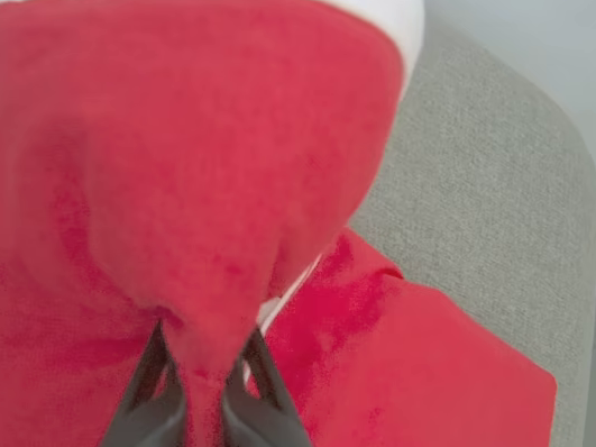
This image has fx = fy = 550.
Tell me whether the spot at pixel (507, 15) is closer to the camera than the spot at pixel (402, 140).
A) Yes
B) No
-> B
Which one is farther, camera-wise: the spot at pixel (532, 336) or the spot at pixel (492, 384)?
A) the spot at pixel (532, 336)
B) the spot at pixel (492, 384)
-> A
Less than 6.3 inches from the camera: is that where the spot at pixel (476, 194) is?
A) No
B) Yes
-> A
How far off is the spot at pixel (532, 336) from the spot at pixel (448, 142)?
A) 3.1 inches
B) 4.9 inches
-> B
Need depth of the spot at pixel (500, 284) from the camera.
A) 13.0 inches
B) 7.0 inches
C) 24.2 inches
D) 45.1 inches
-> A
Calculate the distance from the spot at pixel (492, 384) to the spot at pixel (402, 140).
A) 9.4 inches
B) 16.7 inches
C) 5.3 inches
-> C
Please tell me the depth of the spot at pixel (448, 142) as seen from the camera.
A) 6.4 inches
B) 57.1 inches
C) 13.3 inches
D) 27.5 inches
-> C
